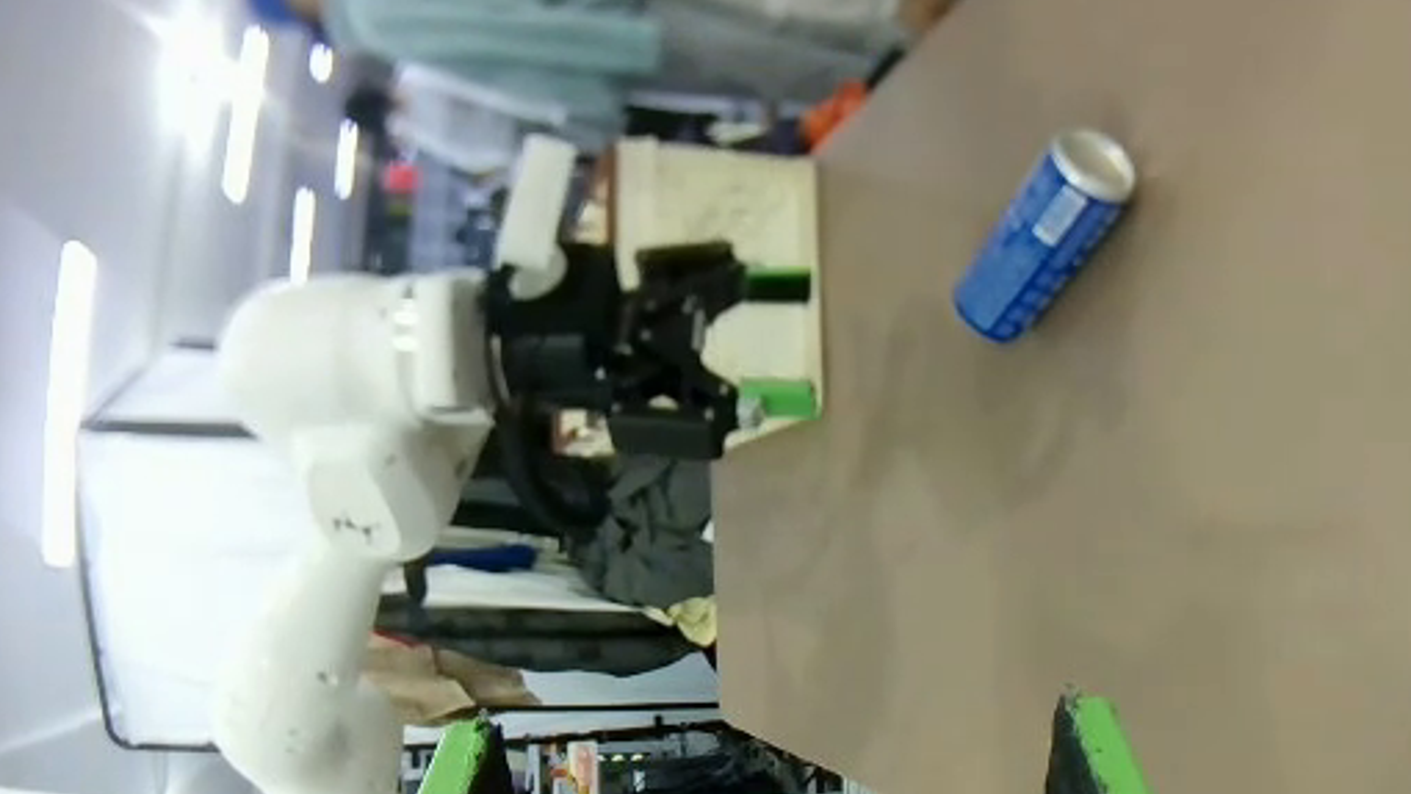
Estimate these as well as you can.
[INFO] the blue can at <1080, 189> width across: 1.9 inches
